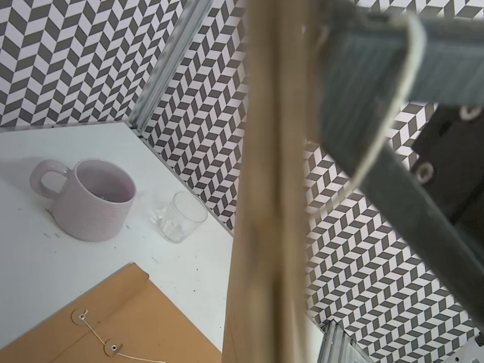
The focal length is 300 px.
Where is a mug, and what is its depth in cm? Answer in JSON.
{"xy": [93, 203], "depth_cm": 44.1}
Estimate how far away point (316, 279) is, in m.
0.79
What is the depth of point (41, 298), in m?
0.39
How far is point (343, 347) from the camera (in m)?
0.77
